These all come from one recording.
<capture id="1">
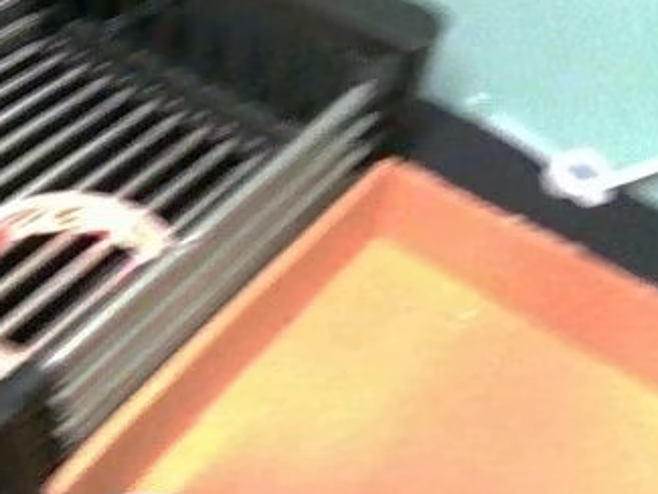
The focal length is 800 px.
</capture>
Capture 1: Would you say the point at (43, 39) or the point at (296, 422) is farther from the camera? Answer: point at (43, 39)
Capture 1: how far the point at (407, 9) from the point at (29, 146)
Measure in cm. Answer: 18
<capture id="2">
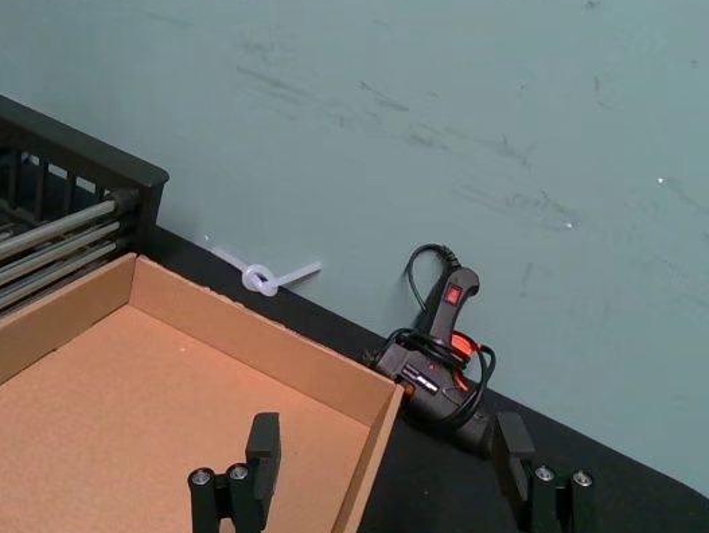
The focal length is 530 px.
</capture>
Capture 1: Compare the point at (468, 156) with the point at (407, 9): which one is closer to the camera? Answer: point at (407, 9)
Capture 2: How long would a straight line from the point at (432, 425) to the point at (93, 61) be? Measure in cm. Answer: 40
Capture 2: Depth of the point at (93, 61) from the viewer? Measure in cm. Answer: 45
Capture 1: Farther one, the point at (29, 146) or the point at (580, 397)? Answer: point at (29, 146)
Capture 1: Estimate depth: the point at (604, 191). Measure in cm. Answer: 40
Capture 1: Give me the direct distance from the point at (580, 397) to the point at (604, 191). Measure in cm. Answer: 12
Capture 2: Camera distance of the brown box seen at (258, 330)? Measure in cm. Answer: 35
